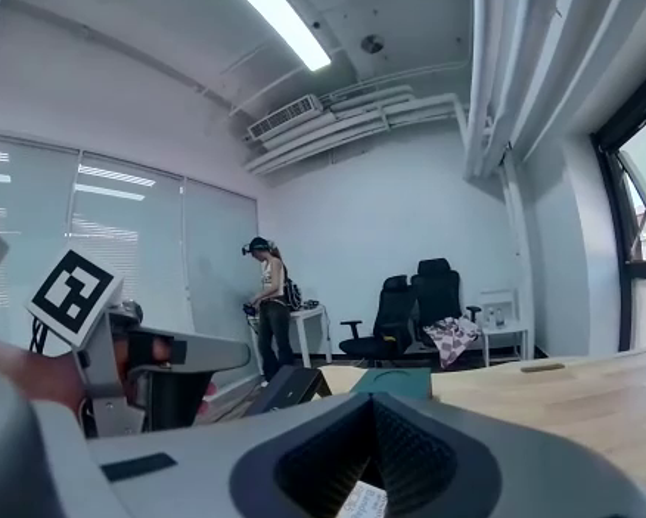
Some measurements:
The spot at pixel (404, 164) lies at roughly 8.2 feet from the camera.
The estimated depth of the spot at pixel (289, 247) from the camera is 10.5 feet.
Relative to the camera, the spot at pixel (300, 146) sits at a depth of 9.3 feet.
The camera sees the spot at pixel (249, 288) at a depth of 9.9 feet.
